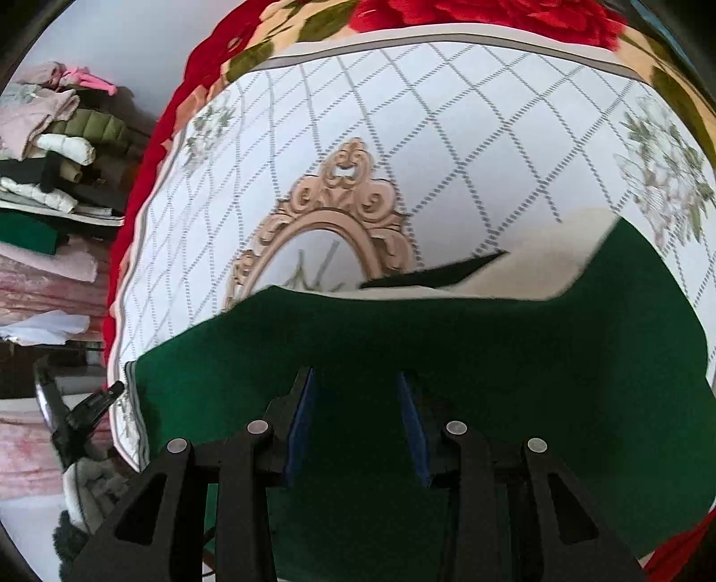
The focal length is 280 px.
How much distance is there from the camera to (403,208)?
0.190 metres

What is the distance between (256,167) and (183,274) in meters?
0.151

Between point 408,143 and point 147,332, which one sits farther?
point 147,332

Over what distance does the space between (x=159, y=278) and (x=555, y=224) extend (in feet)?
1.428

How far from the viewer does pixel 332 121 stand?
0.222 m

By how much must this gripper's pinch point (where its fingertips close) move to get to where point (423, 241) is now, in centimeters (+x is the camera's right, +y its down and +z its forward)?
(4.6, -7.7, 5.3)

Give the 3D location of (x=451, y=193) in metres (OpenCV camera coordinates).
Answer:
(0.068, -0.076, 0.176)

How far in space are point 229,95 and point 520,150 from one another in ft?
1.379

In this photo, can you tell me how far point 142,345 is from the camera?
322 mm

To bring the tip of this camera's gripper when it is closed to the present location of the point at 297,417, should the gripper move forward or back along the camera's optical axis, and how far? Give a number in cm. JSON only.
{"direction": "back", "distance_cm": 4.6}

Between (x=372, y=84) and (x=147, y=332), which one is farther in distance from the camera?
(x=147, y=332)

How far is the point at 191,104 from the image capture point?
14.52 inches

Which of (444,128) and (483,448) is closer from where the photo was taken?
(483,448)

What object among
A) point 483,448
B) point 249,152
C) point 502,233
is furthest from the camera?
point 249,152

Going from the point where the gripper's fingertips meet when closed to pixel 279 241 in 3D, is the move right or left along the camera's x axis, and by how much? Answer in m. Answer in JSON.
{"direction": "left", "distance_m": 0.067}

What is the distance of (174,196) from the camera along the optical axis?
1.067 ft

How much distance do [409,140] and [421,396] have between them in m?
0.190

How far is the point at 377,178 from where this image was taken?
0.659ft

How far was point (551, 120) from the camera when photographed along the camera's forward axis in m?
0.142

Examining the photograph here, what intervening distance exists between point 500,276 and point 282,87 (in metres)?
0.338

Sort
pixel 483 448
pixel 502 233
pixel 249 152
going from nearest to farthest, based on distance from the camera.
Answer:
pixel 483 448
pixel 502 233
pixel 249 152

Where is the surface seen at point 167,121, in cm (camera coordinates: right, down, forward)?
(-42.2, -40.4, 41.1)

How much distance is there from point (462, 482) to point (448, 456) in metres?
0.013

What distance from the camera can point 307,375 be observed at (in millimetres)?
105

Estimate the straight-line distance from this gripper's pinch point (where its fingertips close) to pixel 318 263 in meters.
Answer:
0.111

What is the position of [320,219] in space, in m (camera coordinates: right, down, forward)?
(-0.028, -0.067, 0.218)

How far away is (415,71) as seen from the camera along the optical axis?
0.630 feet
